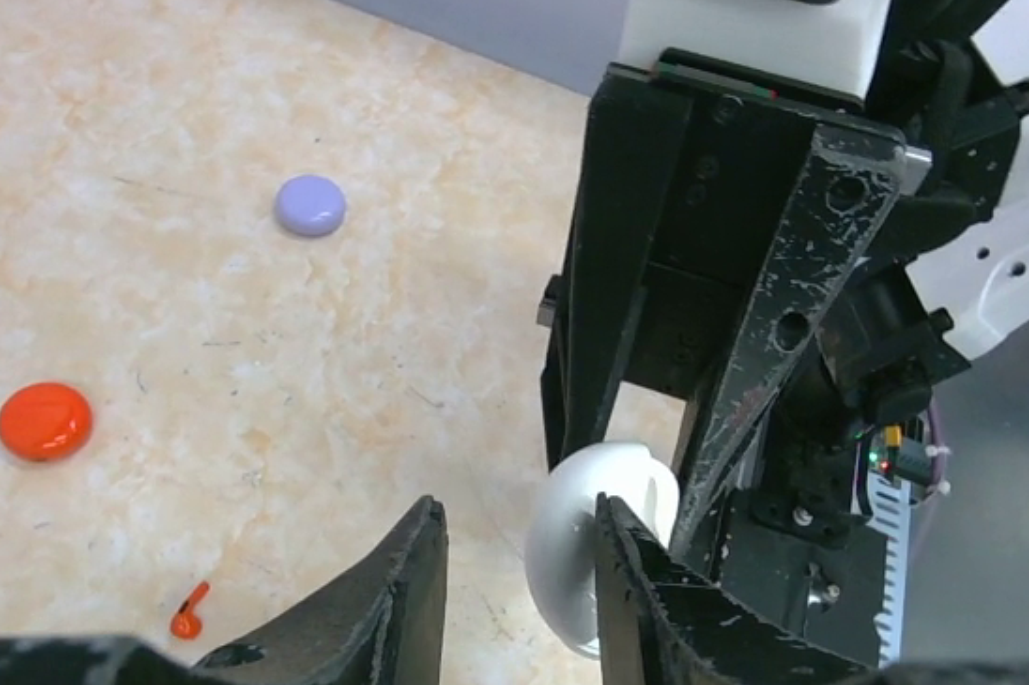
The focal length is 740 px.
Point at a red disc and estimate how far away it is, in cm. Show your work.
Pixel: (44, 425)
Endpoints: (45, 383), (45, 460)
Size in the image = 460 − 383 = 77 px
Actual size ≈ 4.7 cm
Depth = focal length × actual size / size in the image = 740 × 4.7 / 77 = 45.2 cm
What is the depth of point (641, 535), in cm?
12.1
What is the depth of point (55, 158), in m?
0.534
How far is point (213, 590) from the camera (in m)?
0.418
